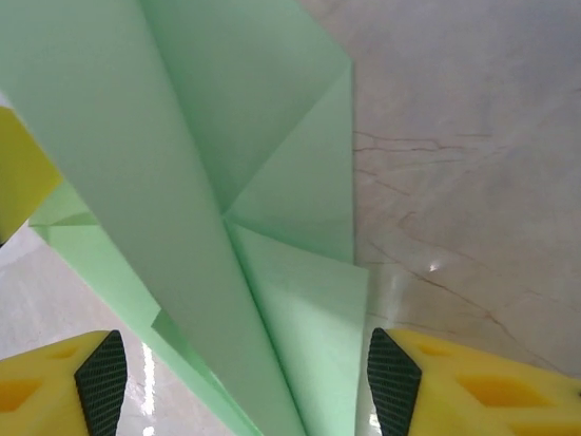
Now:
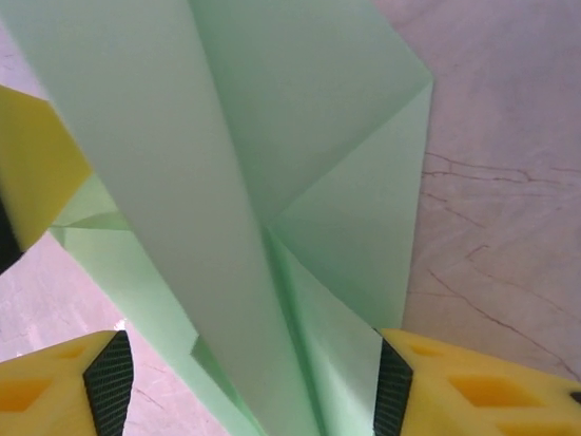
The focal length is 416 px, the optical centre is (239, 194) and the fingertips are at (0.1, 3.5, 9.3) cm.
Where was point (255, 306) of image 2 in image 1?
[221, 288]
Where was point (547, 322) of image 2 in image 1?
[472, 278]
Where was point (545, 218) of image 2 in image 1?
[458, 181]
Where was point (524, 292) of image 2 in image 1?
[450, 253]
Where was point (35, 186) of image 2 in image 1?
[7, 187]
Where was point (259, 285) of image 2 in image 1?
[225, 268]
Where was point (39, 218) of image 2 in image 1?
[15, 213]
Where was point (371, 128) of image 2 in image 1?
[306, 112]
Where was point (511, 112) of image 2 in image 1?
[418, 88]
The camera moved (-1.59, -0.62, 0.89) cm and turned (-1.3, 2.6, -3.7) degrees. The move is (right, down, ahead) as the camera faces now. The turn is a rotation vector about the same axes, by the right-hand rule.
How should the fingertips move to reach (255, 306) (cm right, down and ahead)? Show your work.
Same point in image 1: (221, 288)
Lens distortion: small
Corrected for the turn = (221, 288) rotated by (1.3, -2.6, 3.7) degrees = (196, 276)
Shift in x = 196 - 255 = -59 px
Pixels from centre = 196 - 239 = -43 px
Depth = (focal length · move right - pixels from centre · move ahead) / shift = (416 · (-1.59) - (-43) · 0.89) / (-59) = (-661.44 - (-38.27)) / (-59) = -623.17 / (-59) = 10.6 cm
Right of the camera = (x - centre x) · depth / focal length = (255 - 239) · 10.6 / 416 = 0.4 cm
Down from the camera = (y - centre y) · depth / focal length = (306 - 194) · 10.6 / 416 = 2.9 cm
From the fingertips = (right, down, depth) - fingertips = (0.4, 2.9, 10.6) - (0.1, 3.5, 9.3) = (0.3, -0.6, 1.3) cm
Between the fingers? maybe
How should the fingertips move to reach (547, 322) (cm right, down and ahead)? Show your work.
Same point in image 1: (472, 278)
Lens distortion: small
Corrected for the turn = (472, 278) rotated by (1.3, -2.6, 3.7) degrees = (441, 280)
Shift in x = 441 - 547 = -106 px
Pixels from centre = 441 - 239 = 202 px
Depth = (focal length · move right - pixels from centre · move ahead) / shift = (416 · (-1.59) - 202 · 0.89) / (-106) = (-661.44 - 179.78) / (-106) = -841.22 / (-106) = 7.9 cm
Right of the camera = (x - centre x) · depth / focal length = (547 - 239) · 7.9 / 416 = 5.8 cm
Down from the camera = (y - centre y) · depth / focal length = (322 - 194) · 7.9 / 416 = 2.4 cm
From the fingertips = (right, down, depth) - fingertips = (5.8, 2.4, 7.9) - (0.1, 3.5, 9.3) = (5.7, -1.1, -1.4) cm
Between the fingers? no
